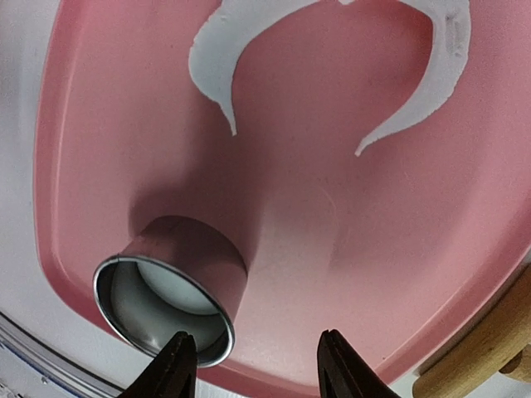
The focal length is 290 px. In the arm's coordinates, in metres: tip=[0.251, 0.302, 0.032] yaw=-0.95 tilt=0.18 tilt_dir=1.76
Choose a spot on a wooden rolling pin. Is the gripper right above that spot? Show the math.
Wooden rolling pin: pixel (454, 381)
Going straight down, the gripper lands at: (276, 285)
Gap right in the picture ≈ 0.103 m
Gap up in the picture ≈ -0.052 m
Picture right, in the arm's axes = (cos(yaw), sin(yaw)) = (cos(-0.95), sin(-0.95)) = (0.582, -0.813)
Picture up, in the arm's axes = (-sin(yaw), cos(yaw)) = (0.813, 0.582)
Move = gap right · picture right + gap up · picture up = 0.103 · (0.582, -0.813) + (-0.052) · (0.813, 0.582) = (0.018, -0.114) m
New position = tip + move = (0.251, 0.302) + (0.018, -0.114) = (0.269, 0.188) m
Distance to move = √(0.018² + (-0.114)²) = 0.115 m
Lined up (within 0.02 m)? 0.115 ≥ 0.02, so no
